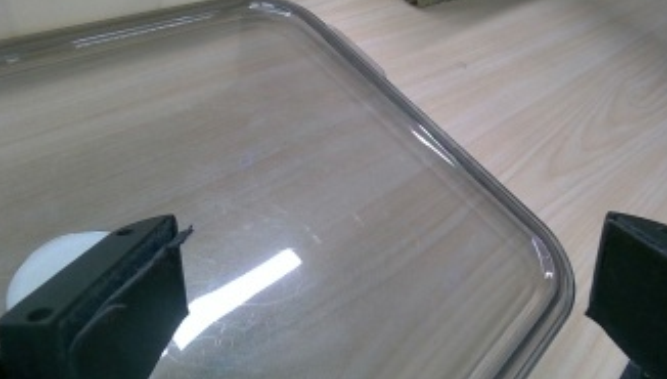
> Need depth of point (203, 234) from the camera. Give it in inches.
5.7 in
> Estimate the distance from the camera to point (416, 134). Give it in inches.
8.1 in
> What's the camera depth reading for point (29, 41)? Give it in inches.
6.7 in
> From the camera's point of view, is point (84, 3) more than 4 in away? True or false?
true
> Which is closest to the camera between point (285, 130) and point (594, 201)?
point (285, 130)
> Report the depth value at point (72, 19). Give it in inches.
7.0 in
> What is the true 3D distance from point (203, 234) to point (285, 130)? Give it in inches.
2.4 in
